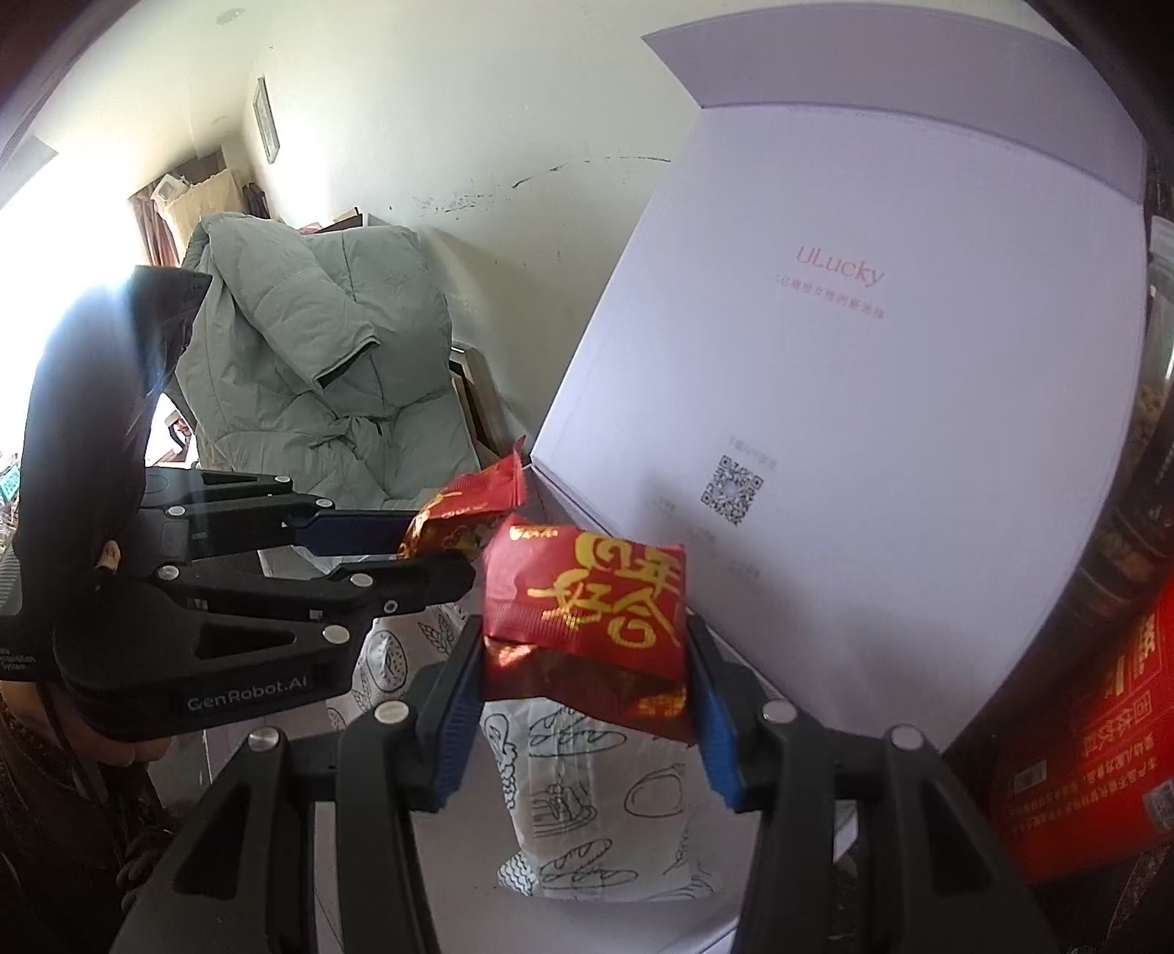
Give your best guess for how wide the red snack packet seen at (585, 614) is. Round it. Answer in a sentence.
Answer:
Measured across, the red snack packet seen at (585, 614) comes to 5 centimeters.
